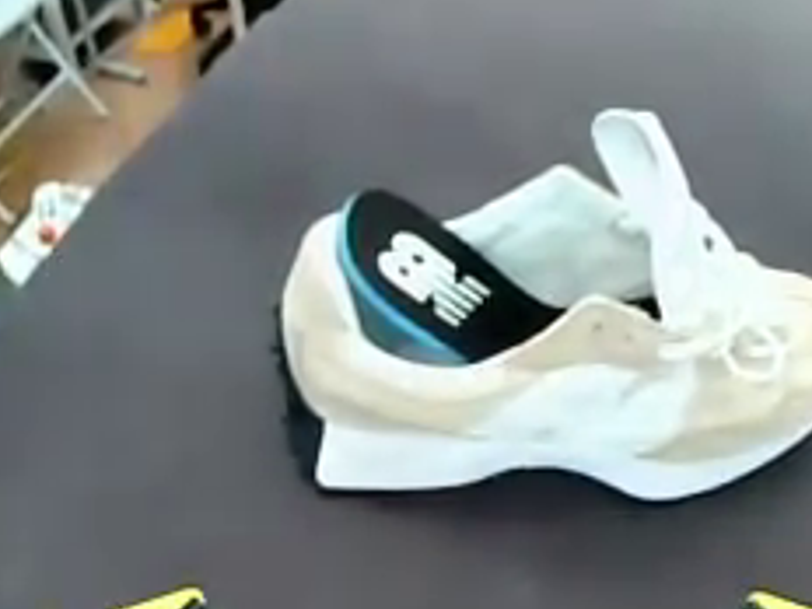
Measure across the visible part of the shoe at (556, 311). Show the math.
True size ≈ 14.9 cm
Endpoints: (515, 188), (619, 496)
Size in pixels = √((619 − 515)² + (496 − 188)²) = 325 px
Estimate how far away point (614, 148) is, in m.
0.28
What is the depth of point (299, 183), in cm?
46.8
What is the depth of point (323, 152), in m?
0.49
